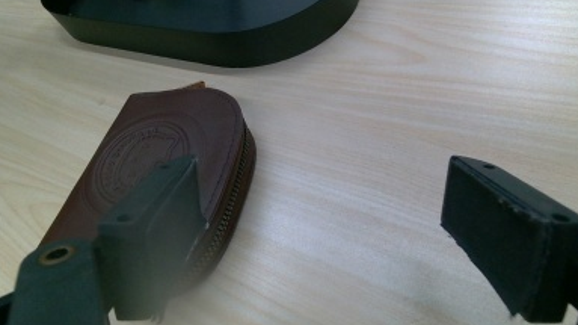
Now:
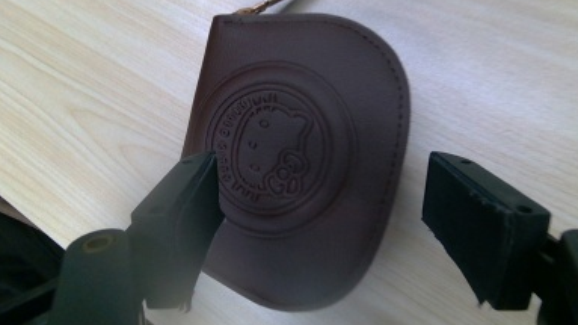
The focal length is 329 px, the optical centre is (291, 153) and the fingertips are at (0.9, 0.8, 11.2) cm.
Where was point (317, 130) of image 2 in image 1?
[181, 144]
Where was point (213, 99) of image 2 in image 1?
[113, 137]
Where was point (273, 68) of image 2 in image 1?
[160, 114]
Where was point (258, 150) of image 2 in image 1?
[138, 162]
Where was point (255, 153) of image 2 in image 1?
[135, 164]
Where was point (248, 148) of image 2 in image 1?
[130, 162]
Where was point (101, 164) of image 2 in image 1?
[5, 222]
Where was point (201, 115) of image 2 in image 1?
[101, 148]
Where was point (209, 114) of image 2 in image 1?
[107, 146]
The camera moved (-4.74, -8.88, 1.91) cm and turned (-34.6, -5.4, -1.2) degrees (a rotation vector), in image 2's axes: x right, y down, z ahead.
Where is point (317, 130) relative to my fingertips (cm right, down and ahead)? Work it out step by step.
Same point in image 1: (181, 144)
Lens distortion: small
Corrected for the turn = (181, 144) rotated by (34.6, 5.4, 1.2) degrees = (197, -86)
Parallax in y = -86 − 130 = -216 px
Pixels from centre = -86 − 153 = -239 px
Depth = (focal length × move down − pixels from centre × move ahead) ÷ parallax = (329 × (-8.88) − (-239) × 1.91) ÷ (-216) = (-2921.52 − (-456.49)) ÷ (-216) = -2465.03 ÷ (-216) = 11.4 cm
Right of the camera = (x − centre x) × depth ÷ focal length = (317 − 291) × 11.4 ÷ 329 = 0.9 cm
Down from the camera = (y − centre y) × depth ÷ focal length = (130 − 153) × 11.4 ÷ 329 = -0.8 cm
Offset = (right, down, depth) − fingertips = (0.9, -0.8, 11.4) − (0.9, 0.8, 11.2) = (0.0, -1.6, 0.2) cm
Is that point where the fingertips would close? maybe
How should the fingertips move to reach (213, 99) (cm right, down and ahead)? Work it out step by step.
Same point in image 1: (113, 137)
Lens distortion: small
Corrected for the turn = (113, 137) rotated by (34.6, 5.4, 1.2) degrees = (116, -96)
Parallax in y = -96 − 99 = -195 px
Pixels from centre = -96 − 153 = -249 px
Depth = (focal length × move down − pixels from centre × move ahead) ÷ parallax = (329 × (-8.88) − (-249) × 1.91) ÷ (-195) = (-2921.52 − (-475.59)) ÷ (-195) = -2445.93 ÷ (-195) = 12.5 cm
Right of the camera = (x − centre x) × depth ÷ focal length = (213 − 291) × 12.5 ÷ 329 = -3.0 cm
Down from the camera = (y − centre y) × depth ÷ focal length = (99 − 153) × 12.5 ÷ 329 = -2.1 cm
Offset = (right, down, depth) − fingertips = (-3.0, -2.1, 12.5) − (0.9, 0.8, 11.2) = (-3.9, -2.9, 1.3) cm
Is that point where the fingertips would close? no
